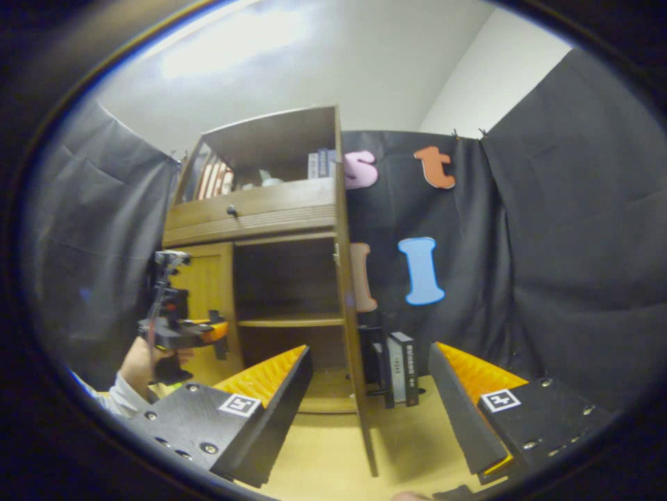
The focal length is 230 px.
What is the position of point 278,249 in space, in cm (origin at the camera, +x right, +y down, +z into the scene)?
(-16.4, -0.4, 64.6)

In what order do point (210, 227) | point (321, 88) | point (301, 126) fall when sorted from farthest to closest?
point (321, 88) → point (301, 126) → point (210, 227)

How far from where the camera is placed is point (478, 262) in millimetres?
799

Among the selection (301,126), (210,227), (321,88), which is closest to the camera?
(210,227)

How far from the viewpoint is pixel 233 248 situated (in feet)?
1.757

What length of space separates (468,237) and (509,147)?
0.616 m

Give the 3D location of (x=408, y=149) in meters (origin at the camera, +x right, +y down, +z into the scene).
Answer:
(0.372, -0.611, 1.015)

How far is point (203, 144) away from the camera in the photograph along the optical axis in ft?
2.586

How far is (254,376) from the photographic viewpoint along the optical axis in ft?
0.327

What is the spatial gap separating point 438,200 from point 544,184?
526 millimetres

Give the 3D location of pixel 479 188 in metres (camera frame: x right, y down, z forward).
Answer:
(0.704, -0.356, 0.890)

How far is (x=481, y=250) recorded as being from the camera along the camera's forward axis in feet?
2.646

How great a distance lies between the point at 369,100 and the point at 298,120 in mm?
1682

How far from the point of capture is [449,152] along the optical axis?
3.239ft

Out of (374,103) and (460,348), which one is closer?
(460,348)

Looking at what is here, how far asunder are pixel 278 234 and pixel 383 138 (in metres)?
0.912

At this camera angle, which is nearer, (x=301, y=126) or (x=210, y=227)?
(x=210, y=227)

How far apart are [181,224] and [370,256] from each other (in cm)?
69.8

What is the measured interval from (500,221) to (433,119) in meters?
1.711

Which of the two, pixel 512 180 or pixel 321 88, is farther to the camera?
pixel 321 88

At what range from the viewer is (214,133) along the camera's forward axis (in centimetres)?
71.9

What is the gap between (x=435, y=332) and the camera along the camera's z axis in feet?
2.534

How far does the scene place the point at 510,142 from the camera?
2.432 ft
